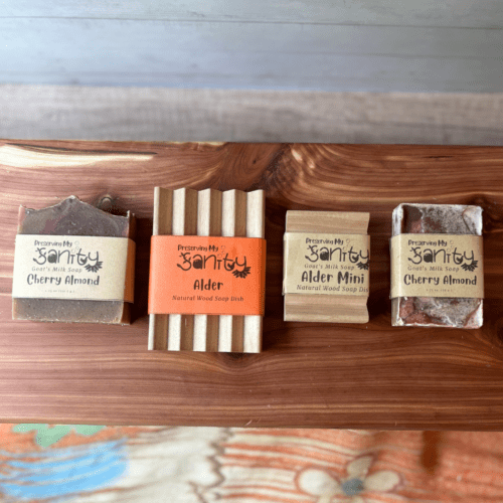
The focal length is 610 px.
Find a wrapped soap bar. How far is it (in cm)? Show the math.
Location: (73, 265)
Edge pixels: (14, 263), (133, 266)
Size in the image = √((133 - 14)² + (266 - 263)²) = 119 px
Physical size ≈ 8.0 cm
Depth = focal length × physical size / size in the image = 610 × 8.0 / 119 = 41.0 cm
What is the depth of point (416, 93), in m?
0.51
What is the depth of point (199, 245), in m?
0.42
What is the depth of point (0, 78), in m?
0.50
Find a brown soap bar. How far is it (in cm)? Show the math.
Location: (72, 225)
Edge pixels: (71, 321), (74, 196)
Size in the image = √((74 - 71)² + (321 - 196)²) = 125 px
Physical size ≈ 8.5 cm
Depth = focal length × physical size / size in the image = 610 × 8.5 / 125 = 41.5 cm
